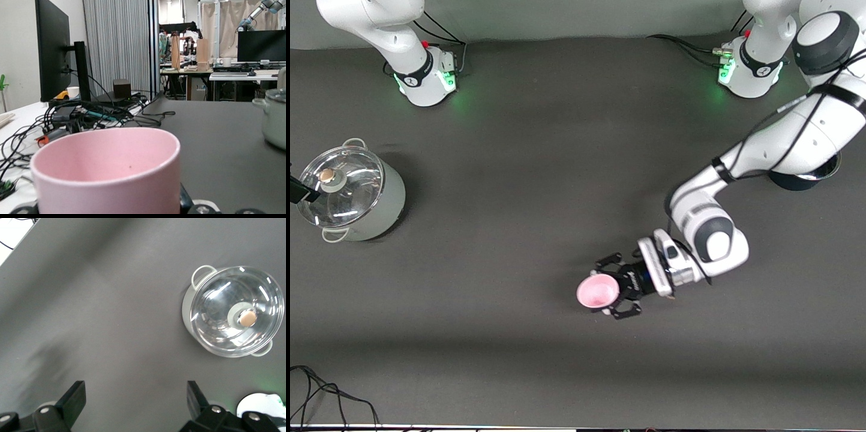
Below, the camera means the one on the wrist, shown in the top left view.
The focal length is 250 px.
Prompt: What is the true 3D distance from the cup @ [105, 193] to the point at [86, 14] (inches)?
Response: 110.1 in

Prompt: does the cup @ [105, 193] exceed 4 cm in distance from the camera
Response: yes

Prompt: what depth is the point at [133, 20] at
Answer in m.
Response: 2.487 m

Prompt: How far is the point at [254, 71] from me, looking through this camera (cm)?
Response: 246.6 cm

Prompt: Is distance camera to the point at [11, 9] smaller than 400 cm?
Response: yes

